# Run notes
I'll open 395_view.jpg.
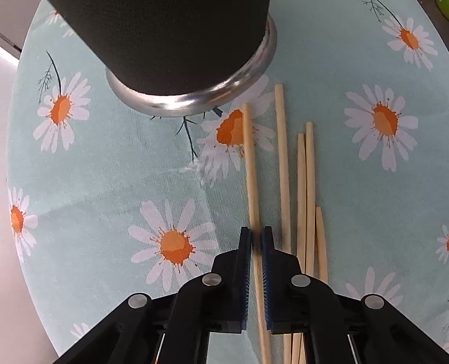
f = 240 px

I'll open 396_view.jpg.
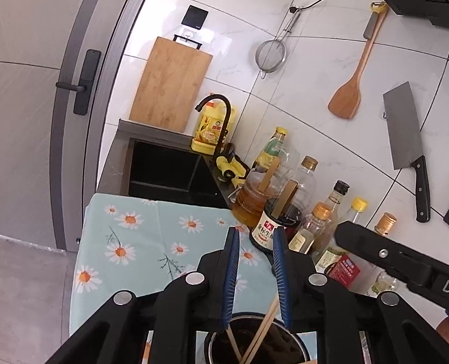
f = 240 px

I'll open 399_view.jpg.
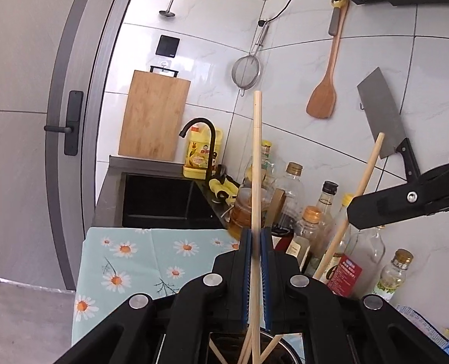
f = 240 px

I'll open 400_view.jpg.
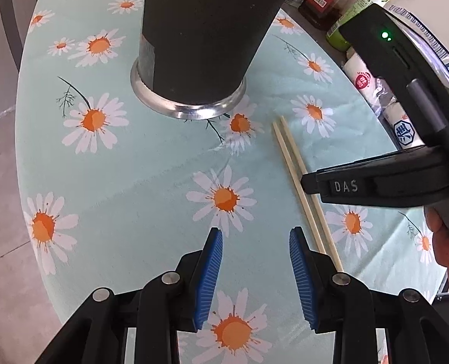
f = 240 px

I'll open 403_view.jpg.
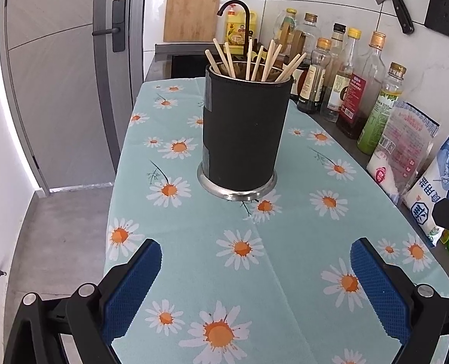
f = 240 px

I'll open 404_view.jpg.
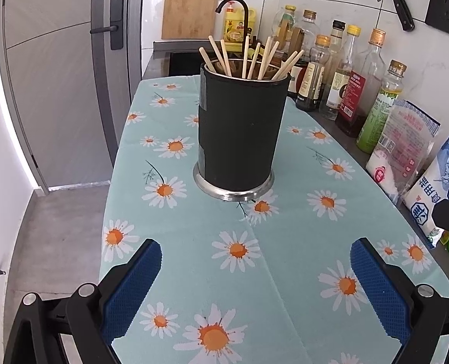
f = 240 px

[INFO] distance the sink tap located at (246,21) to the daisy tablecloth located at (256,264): 1010 millimetres
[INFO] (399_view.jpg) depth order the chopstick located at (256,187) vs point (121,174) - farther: point (121,174)
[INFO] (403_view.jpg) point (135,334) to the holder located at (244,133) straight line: 242 millimetres
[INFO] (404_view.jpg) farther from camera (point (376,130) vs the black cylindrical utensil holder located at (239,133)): point (376,130)
